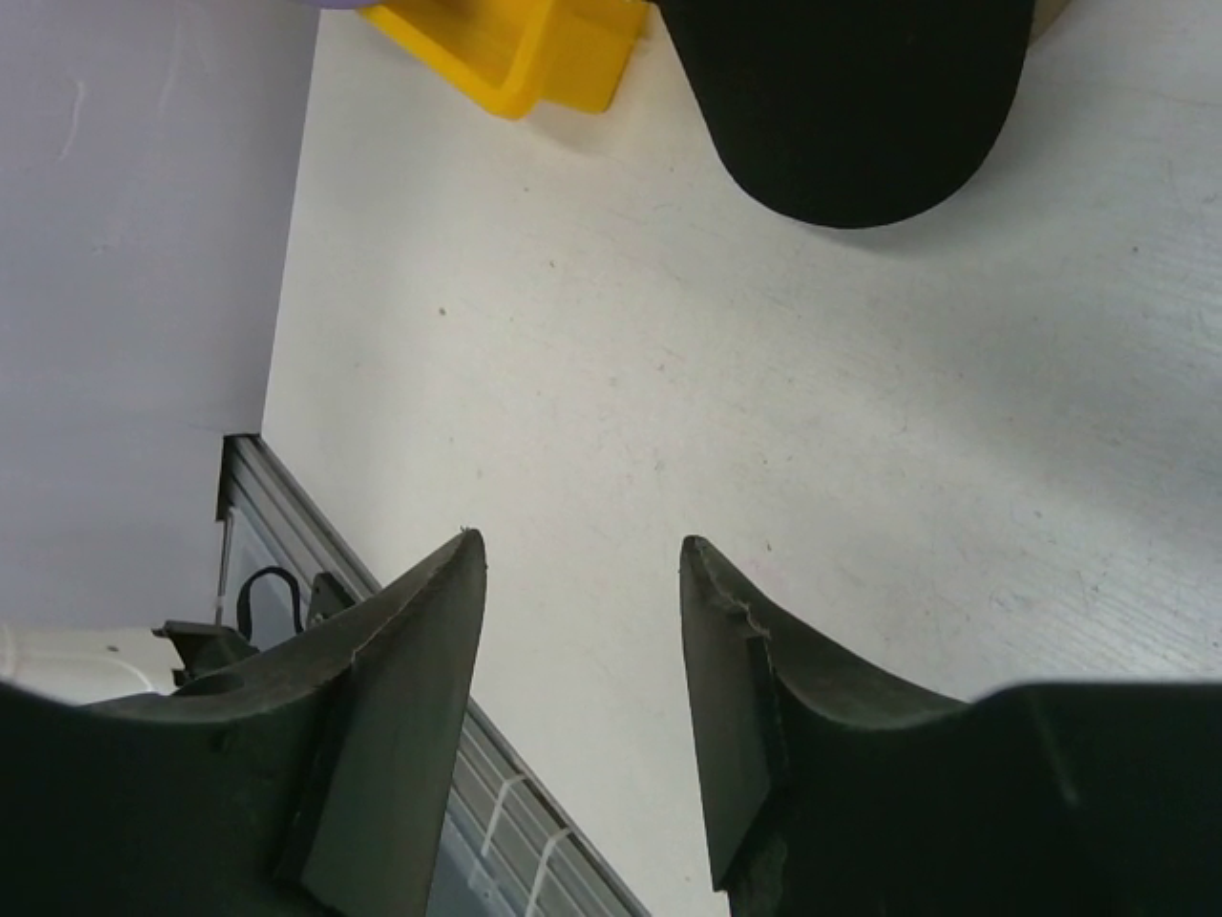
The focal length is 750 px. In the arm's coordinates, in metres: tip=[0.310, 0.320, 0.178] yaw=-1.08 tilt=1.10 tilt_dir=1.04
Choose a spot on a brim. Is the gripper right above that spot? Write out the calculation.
Brim: at (860, 96)
Going straight down, the gripper lands at: (922, 513)
Gap right in the picture ≈ 0.019 m (measured parallel to the ground, though from here the point appears left of the landing spot)
Gap up in the picture ≈ 0.110 m
Picture right, in the arm's axes = (cos(yaw), sin(yaw)) = (cos(-1.08), sin(-1.08)) = (0.471, -0.882)
Picture up, in the arm's axes = (-sin(yaw), cos(yaw)) = (0.882, 0.471)
Move = gap right × picture right + gap up × picture up = 0.019 × (0.471, -0.882) + 0.110 × (0.882, 0.471) = (0.106, 0.035) m
Goal = tip + move = (0.310, 0.320) + (0.106, 0.035) = (0.416, 0.355) m
Distance to move = √(0.106² + 0.035²) = 0.112 m
Lined up (within 0.02 m)? 0.112 ≥ 0.02, so no
